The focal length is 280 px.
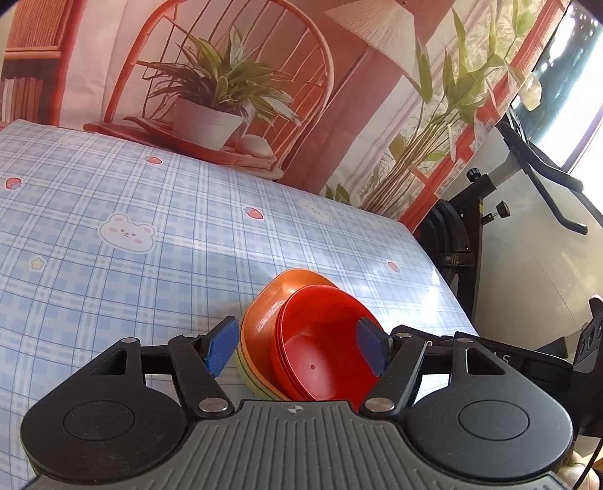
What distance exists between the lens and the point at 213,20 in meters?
0.350

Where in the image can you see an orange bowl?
(271,301)

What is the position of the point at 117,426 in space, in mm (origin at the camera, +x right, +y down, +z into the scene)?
(-40, 38, 45)

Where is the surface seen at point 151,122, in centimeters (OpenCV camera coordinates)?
(-28.8, -26.5, 46.9)

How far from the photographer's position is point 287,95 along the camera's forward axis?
504 millimetres

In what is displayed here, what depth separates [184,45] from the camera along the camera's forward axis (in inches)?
14.65

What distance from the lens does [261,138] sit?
1.869ft

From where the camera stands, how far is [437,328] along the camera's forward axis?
1.426 ft

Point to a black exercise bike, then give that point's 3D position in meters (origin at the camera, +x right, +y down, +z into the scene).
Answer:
(475, 226), at (0.597, -0.095, 0.799)

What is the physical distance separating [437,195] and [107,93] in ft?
3.035

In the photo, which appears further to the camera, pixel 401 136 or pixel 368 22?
pixel 401 136

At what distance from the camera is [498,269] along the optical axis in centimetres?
93.4

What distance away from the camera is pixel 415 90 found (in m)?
0.534

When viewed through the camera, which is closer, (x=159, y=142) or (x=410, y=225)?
(x=159, y=142)

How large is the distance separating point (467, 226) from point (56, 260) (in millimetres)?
1031

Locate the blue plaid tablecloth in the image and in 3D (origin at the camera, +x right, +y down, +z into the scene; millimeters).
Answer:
(112, 294), at (-166, 36, 217)

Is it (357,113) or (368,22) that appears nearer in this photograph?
(368,22)

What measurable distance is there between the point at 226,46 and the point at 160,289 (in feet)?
1.422

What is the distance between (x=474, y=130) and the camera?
64.3 cm

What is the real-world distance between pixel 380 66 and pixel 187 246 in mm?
523
